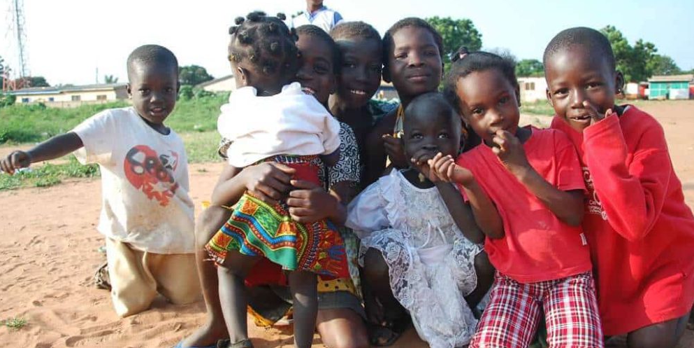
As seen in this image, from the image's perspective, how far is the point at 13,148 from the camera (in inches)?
638

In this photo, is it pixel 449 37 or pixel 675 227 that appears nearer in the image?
pixel 675 227

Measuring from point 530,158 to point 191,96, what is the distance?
38.3 metres

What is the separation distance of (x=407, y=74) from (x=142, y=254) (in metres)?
2.02

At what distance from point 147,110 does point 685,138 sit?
1406 centimetres

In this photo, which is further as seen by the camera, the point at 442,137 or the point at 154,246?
the point at 154,246

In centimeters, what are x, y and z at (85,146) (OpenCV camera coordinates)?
(-153, -16, 317)

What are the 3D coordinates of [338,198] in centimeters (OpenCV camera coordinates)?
(-4, 12, 269)

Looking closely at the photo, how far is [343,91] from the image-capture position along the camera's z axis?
10.8ft

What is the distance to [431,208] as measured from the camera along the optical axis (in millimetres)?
2711

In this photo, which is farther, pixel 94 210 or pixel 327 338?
pixel 94 210

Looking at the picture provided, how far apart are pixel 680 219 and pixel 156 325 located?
283cm

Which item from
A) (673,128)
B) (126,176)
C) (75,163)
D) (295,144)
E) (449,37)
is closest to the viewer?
(295,144)

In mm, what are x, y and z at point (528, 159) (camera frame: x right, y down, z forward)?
(829, -64, 2477)

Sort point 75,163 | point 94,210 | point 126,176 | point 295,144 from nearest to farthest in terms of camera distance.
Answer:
1. point 295,144
2. point 126,176
3. point 94,210
4. point 75,163

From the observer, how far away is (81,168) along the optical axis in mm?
10348

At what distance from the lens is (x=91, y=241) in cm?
523

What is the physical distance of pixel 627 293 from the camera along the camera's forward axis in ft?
8.15

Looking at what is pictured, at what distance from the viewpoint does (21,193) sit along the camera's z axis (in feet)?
27.1

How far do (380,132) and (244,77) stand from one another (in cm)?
98

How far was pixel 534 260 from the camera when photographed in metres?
2.45

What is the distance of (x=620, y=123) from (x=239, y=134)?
5.70ft

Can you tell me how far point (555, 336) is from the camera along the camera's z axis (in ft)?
7.60
